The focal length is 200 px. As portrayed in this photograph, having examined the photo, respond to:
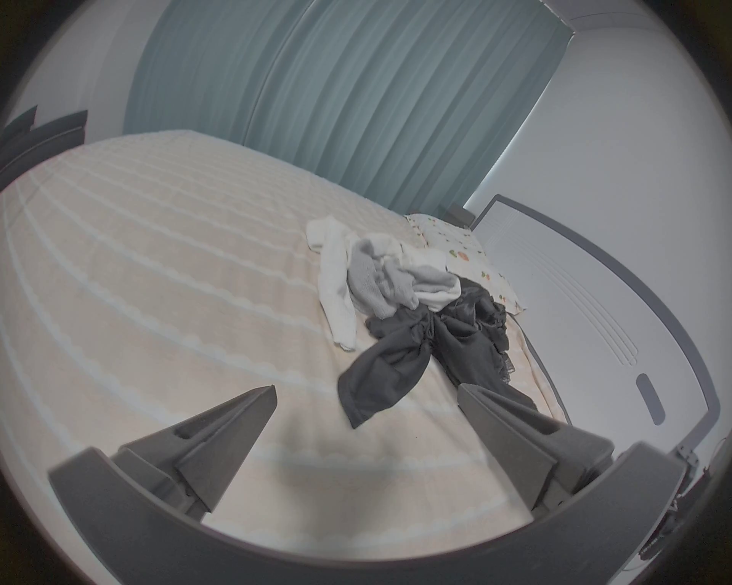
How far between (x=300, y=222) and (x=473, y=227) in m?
1.131

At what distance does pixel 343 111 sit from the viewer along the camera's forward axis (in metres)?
1.010

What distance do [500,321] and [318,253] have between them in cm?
39.1

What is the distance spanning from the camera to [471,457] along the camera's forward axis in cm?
20.5

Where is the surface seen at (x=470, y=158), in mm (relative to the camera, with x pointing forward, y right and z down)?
(1189, 781, -997)

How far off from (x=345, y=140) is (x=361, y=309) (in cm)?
134.0

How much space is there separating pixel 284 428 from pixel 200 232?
0.336m

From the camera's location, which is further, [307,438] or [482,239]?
[482,239]

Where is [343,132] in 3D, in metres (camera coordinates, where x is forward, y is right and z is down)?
(1.103, -0.148, -1.073)

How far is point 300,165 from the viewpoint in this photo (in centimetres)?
123.5

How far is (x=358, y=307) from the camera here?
325 millimetres

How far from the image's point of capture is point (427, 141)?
3.736 feet

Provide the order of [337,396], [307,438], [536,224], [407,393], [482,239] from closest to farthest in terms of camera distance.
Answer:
1. [307,438]
2. [337,396]
3. [407,393]
4. [536,224]
5. [482,239]

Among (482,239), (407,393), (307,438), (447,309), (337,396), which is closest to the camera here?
(307,438)

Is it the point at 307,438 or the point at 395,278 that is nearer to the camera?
the point at 307,438

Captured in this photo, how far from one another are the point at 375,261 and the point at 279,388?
240mm

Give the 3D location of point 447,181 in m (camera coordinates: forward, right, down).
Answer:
(1.333, 0.625, -0.855)

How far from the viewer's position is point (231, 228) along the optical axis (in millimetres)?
322

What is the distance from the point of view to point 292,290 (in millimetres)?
290

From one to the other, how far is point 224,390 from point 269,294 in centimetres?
14.4

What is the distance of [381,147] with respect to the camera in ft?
3.834

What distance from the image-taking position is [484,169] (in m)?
1.220

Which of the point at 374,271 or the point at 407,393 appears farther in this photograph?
the point at 374,271
